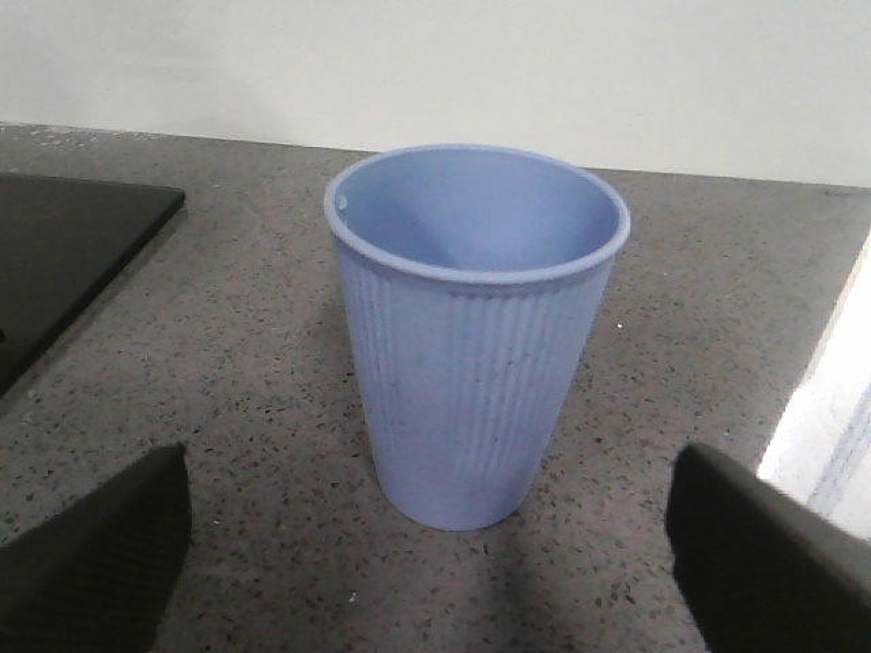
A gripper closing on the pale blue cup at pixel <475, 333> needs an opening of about 67 mm.
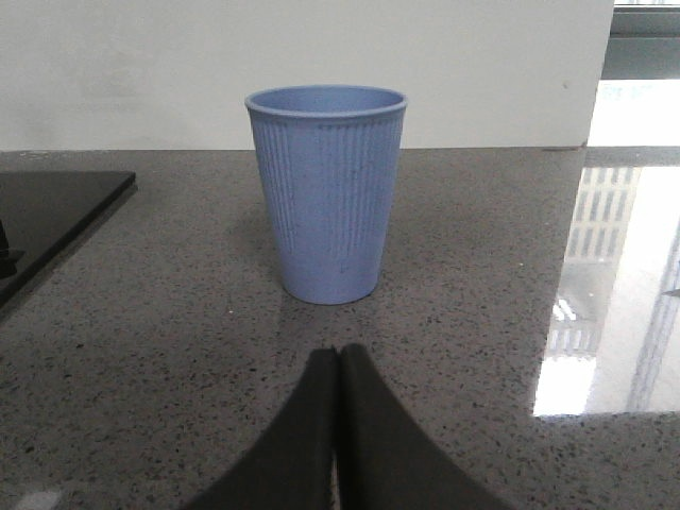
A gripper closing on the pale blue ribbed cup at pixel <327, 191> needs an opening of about 65 mm.
